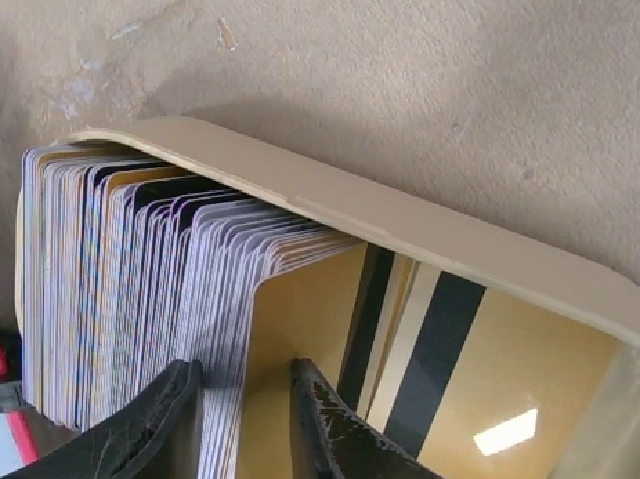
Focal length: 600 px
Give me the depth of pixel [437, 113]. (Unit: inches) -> 6.4 in.
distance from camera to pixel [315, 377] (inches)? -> 4.9 in.
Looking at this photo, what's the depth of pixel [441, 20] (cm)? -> 15.4 cm.
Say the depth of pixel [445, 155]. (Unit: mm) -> 164 mm.
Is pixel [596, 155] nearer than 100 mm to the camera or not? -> No.
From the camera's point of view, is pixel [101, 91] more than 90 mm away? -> Yes.
